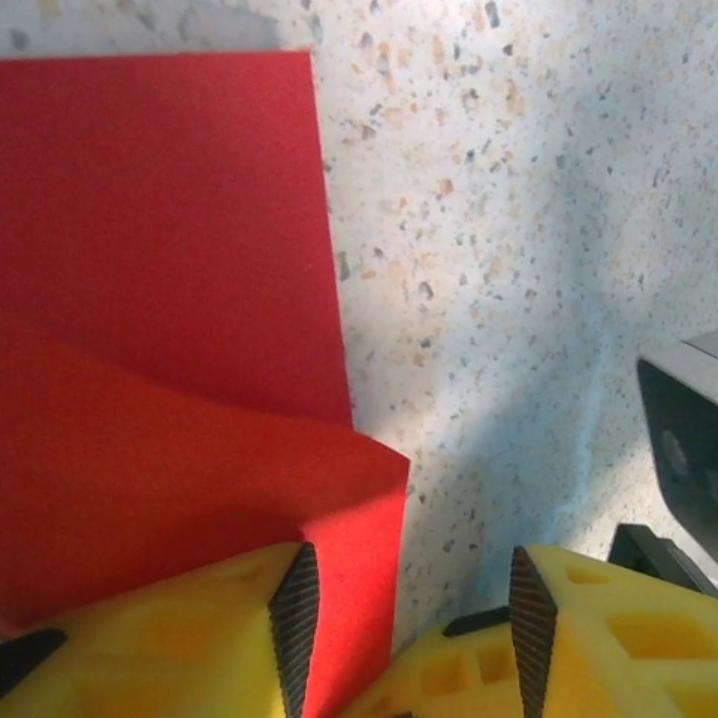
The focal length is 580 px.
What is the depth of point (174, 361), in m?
0.071
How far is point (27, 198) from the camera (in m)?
0.056
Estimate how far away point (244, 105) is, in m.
0.072
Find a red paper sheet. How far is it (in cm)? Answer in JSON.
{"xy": [130, 202], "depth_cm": 6.4}
